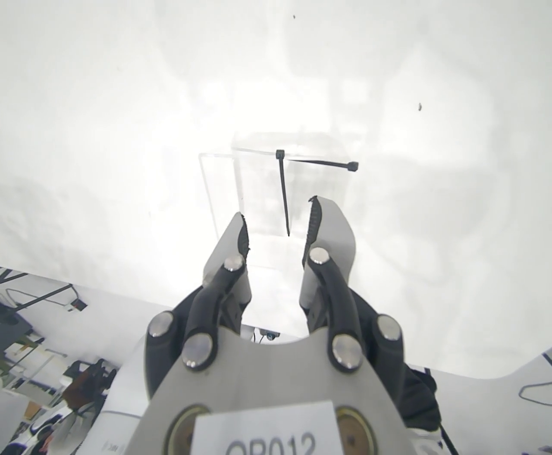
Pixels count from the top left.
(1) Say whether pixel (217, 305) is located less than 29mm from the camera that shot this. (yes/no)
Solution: No.
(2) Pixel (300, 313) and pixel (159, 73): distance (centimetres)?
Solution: 28cm.
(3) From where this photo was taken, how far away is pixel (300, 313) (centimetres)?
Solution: 25cm.
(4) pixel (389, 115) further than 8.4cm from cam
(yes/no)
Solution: Yes.
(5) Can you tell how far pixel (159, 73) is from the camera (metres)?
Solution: 0.14m.
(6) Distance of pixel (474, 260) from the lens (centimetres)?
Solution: 16cm.
